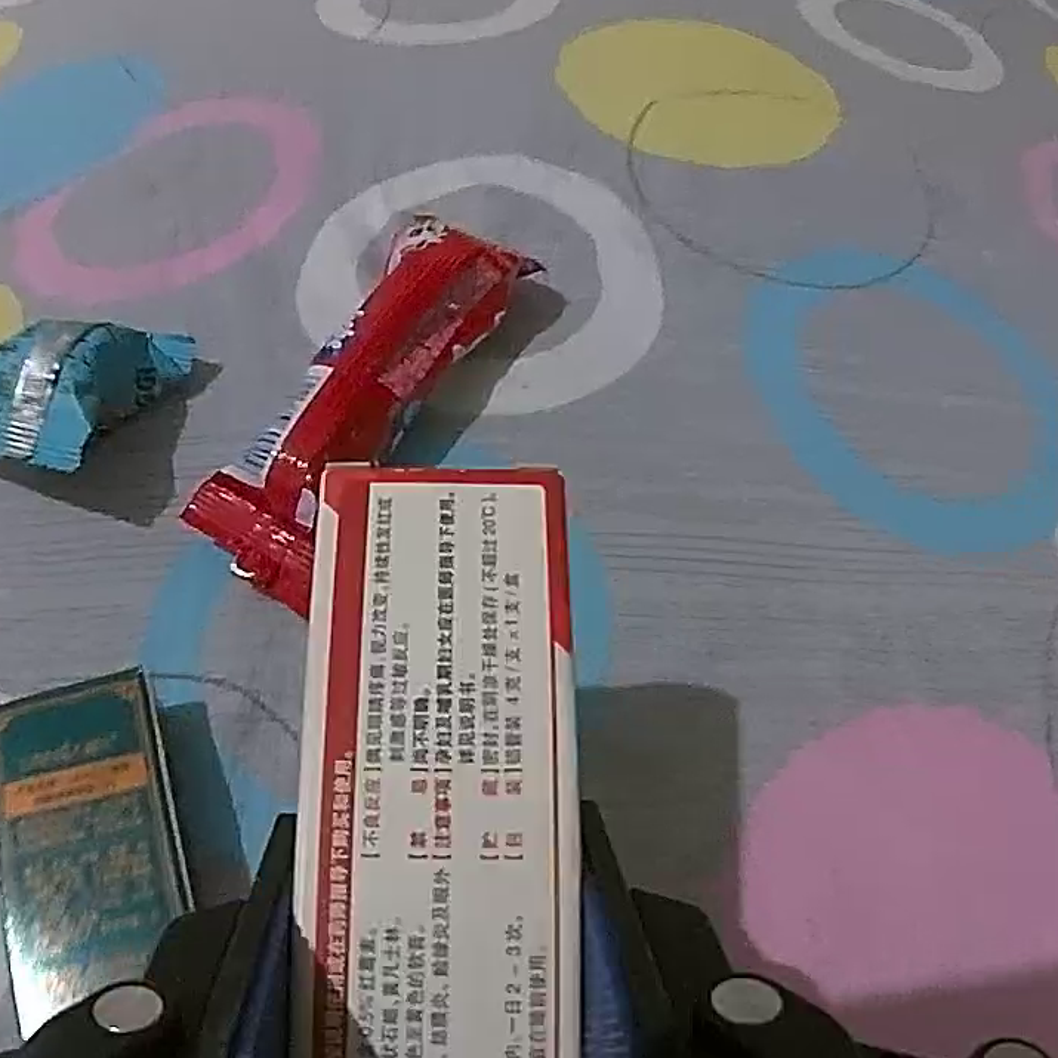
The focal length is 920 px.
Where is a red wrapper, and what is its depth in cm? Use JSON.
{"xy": [397, 391], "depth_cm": 20.1}
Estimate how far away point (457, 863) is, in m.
0.099
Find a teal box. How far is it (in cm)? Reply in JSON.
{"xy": [86, 835], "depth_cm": 15.1}
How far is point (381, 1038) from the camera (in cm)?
9.0
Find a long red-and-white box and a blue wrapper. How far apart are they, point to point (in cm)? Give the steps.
Long red-and-white box: at (441, 850), depth ≈ 10.0 cm
Blue wrapper: at (71, 391), depth ≈ 19.2 cm
Offset across the image ≈ 11.4 cm
Depth offset = 19.2 − 10.0 = 9.2 cm
Total distance = √(offset across the image² + depth offset²) = √(11.4² + 9.2²) = 14.6 cm
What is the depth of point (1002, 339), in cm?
23.0
